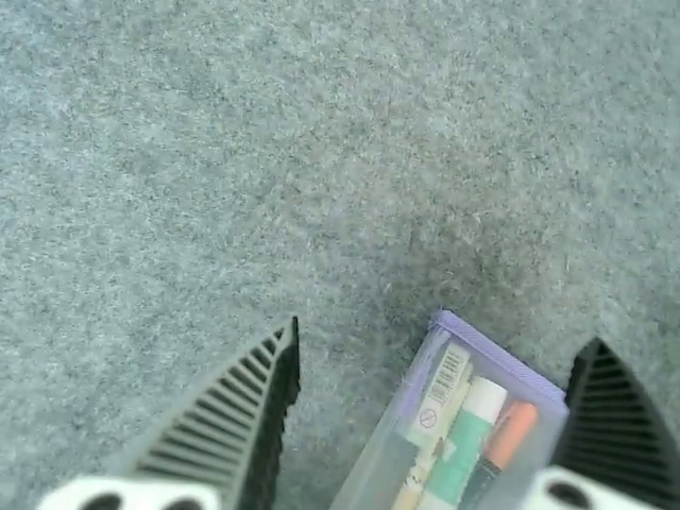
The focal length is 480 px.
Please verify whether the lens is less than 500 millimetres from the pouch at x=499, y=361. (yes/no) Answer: Yes.
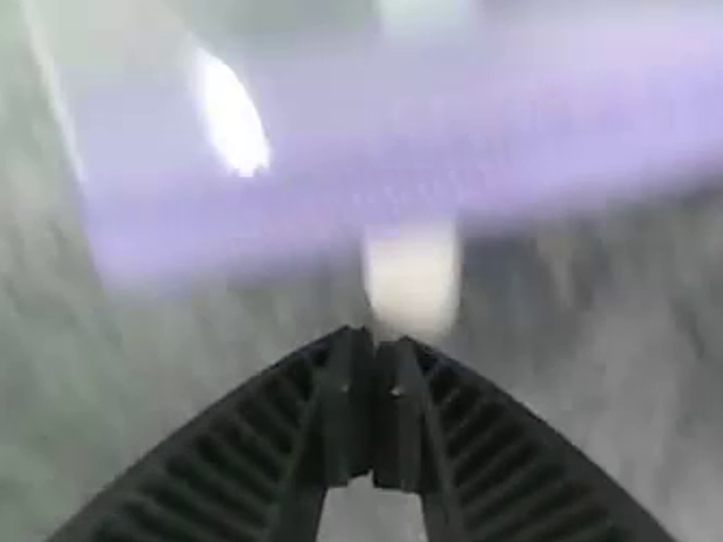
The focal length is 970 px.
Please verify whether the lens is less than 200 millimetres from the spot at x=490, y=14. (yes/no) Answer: Yes.
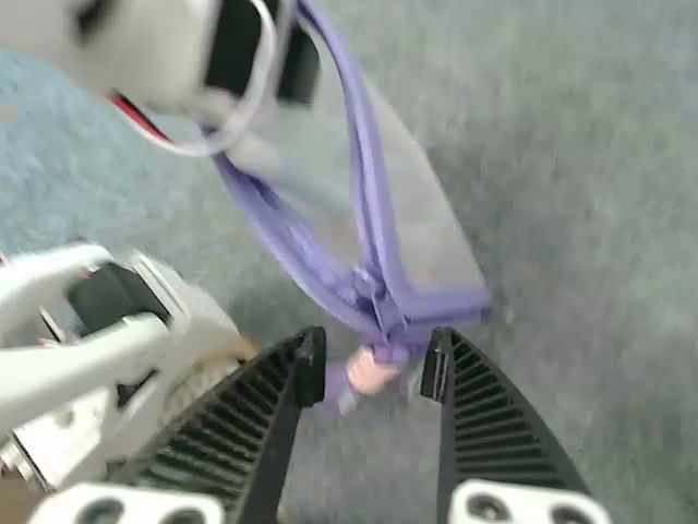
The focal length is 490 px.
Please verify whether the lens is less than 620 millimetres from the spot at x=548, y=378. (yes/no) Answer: Yes.
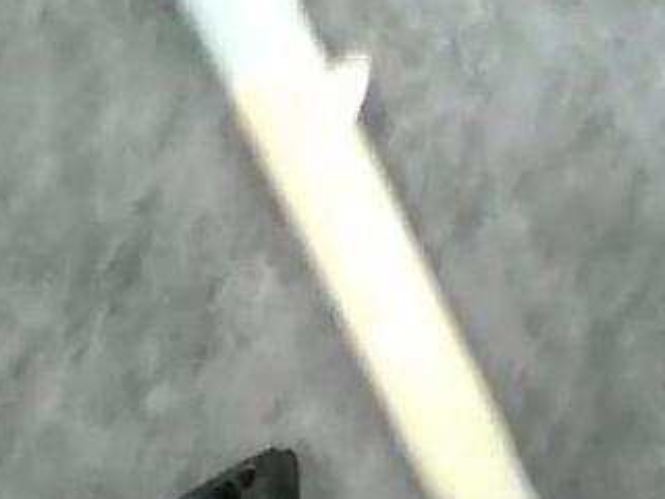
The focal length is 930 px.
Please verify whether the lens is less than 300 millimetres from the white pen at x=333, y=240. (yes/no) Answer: Yes.
